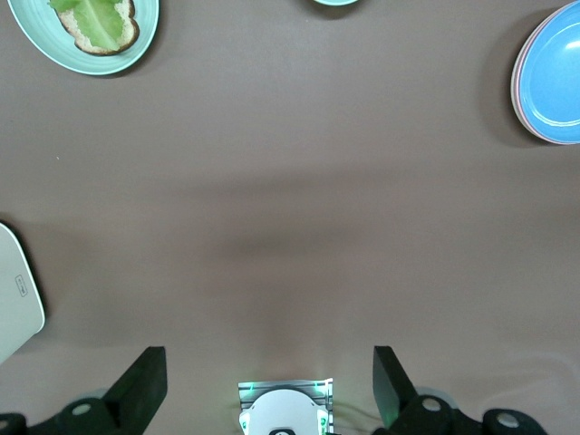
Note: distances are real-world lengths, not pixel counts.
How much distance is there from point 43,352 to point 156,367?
72.6 cm

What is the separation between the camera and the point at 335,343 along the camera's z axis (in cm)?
68.9

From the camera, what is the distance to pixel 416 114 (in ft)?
1.798

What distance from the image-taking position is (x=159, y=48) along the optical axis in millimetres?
509

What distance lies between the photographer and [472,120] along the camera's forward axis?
552mm

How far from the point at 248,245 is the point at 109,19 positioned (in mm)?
386

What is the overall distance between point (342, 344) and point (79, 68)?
644 mm

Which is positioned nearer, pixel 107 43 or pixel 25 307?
pixel 107 43

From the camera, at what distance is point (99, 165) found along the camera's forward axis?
564 mm

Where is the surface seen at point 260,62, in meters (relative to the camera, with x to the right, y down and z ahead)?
(-0.048, -0.236, 0.519)

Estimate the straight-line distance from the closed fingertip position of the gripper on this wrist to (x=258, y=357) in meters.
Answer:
0.575

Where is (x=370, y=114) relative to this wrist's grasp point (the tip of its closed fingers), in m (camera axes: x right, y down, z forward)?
(0.131, -0.229, 0.382)

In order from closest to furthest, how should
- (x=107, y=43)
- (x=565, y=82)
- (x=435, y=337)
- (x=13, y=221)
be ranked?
(x=107, y=43) → (x=565, y=82) → (x=13, y=221) → (x=435, y=337)

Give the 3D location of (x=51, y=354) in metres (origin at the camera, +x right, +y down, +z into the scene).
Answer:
(-0.476, 0.263, 0.686)

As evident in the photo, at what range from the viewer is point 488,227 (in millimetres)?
614

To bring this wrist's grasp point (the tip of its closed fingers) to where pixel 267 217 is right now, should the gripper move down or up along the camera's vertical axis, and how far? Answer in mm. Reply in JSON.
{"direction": "up", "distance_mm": 68}

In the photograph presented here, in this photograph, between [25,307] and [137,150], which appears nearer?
[137,150]

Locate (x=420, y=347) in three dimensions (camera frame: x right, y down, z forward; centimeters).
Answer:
(25.3, 25.1, 69.6)

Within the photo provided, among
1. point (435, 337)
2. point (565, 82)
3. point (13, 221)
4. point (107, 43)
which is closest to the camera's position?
point (107, 43)

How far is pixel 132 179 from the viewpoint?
57.3cm

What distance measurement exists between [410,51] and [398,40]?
0.024 metres

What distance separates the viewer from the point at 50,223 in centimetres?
59.5

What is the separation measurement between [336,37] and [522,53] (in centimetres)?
27.0

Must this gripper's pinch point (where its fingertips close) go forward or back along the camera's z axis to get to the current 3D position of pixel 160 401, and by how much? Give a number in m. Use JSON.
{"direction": "back", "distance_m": 0.022}

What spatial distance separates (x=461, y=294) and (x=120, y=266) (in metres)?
0.629

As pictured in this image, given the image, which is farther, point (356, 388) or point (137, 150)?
point (356, 388)

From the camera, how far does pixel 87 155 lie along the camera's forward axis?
1.831 feet
